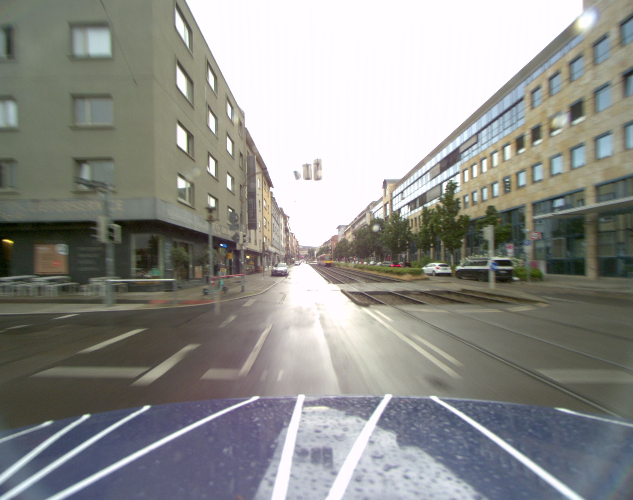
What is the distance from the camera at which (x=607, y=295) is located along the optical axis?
12.6 meters

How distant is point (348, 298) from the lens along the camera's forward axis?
1067 centimetres

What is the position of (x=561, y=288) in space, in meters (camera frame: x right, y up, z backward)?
(14.50, -2.32, -16.06)

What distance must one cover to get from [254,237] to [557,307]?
28521mm

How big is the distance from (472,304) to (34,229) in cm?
1925

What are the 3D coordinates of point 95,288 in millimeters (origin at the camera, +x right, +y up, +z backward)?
(-10567, -1854, -11572)

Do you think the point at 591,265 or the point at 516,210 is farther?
the point at 516,210

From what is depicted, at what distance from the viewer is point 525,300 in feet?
32.9

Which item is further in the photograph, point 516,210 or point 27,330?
point 516,210

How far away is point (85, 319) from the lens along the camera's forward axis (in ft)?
23.2

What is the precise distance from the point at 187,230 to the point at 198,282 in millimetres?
3431

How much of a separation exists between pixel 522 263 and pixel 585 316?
1736 cm

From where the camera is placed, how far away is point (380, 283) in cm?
1715

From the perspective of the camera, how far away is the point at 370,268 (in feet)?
119

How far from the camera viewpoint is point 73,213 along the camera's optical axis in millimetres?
11203

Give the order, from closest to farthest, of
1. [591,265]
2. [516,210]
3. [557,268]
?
1. [591,265]
2. [557,268]
3. [516,210]

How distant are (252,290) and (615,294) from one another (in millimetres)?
18164

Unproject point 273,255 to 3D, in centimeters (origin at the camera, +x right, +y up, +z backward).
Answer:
(-845, -118, -4949)

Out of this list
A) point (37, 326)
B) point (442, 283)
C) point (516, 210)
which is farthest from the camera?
point (516, 210)

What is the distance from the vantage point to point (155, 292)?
12.1 metres

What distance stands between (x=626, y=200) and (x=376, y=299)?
54.0 ft

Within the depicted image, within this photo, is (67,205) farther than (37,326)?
Yes

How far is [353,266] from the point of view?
152 feet
